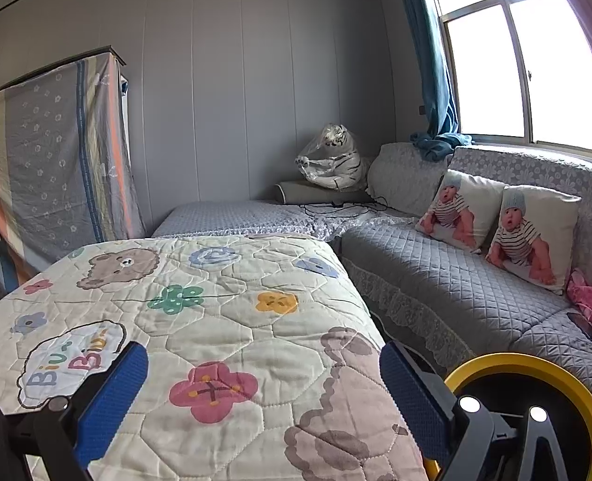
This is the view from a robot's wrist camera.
> Give me the range from the camera to pixel (33, 212). (in metres) Round it.
1.3 m
> Which of these is closer to the viewer: pixel (426, 196) or pixel (412, 99)?
Pixel (426, 196)
> What's the 3D distance pixel (486, 382) to pixel (412, 99)? (in metres) Round it.
2.5 m
> What's the camera depth reading for pixel (402, 242)? (in metres) Round it.
1.1 m
> Straight-line distance, pixel (208, 195) to pixel (439, 180)? (in metres) Round it.
1.7 m
> How far off is pixel (439, 180) from whoever took this picture? (in metres) Round it.
1.5 m
> what is distance of pixel (208, 195) to the camera
(in metres) Round it.
2.2 m
